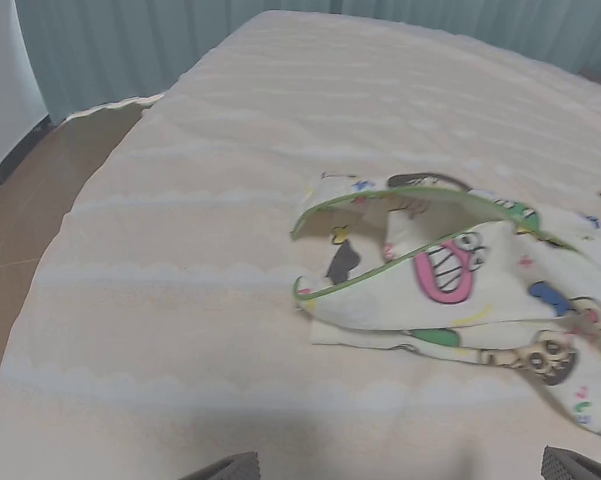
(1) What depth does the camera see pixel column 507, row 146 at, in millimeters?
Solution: The depth is 320mm.
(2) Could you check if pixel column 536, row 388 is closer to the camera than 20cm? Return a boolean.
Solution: true
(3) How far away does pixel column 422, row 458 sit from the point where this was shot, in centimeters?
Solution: It's about 10.5cm away.
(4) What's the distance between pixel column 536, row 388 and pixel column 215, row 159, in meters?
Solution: Roughly 0.317m in a straight line.
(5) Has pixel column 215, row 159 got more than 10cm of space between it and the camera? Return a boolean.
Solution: true
